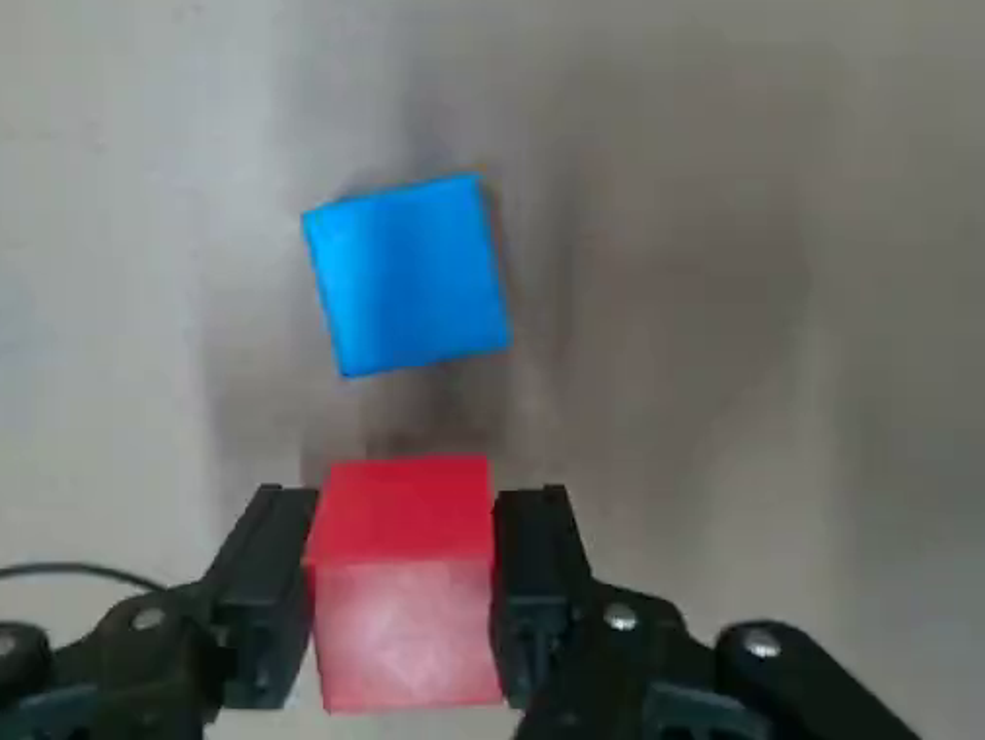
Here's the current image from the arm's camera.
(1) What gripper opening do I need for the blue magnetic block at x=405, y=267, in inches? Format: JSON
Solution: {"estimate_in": 1.4}
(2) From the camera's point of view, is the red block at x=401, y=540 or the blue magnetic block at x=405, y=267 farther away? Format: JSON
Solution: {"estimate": "blue magnetic block"}
